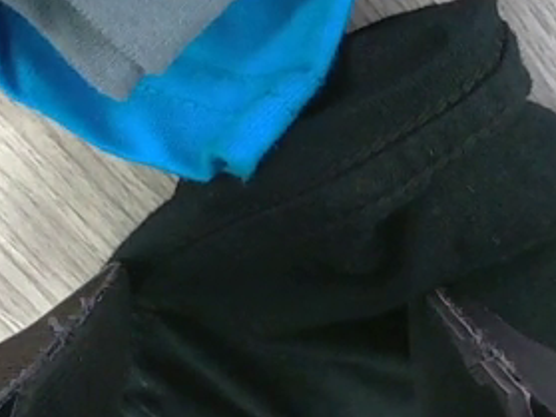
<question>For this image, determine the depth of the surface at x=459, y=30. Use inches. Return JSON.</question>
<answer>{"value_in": 5.3}</answer>
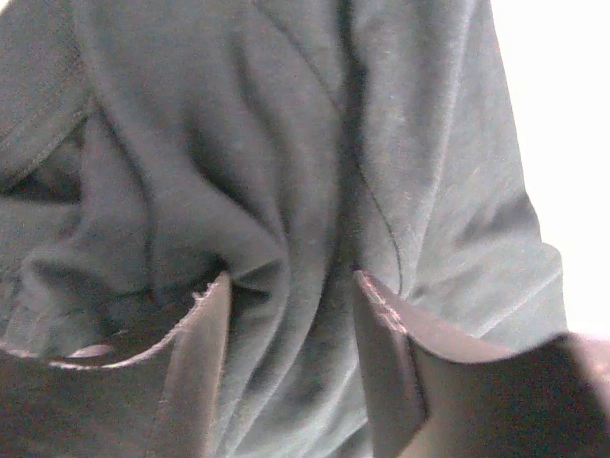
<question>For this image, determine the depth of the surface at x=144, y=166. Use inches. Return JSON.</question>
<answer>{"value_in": 4.5}</answer>
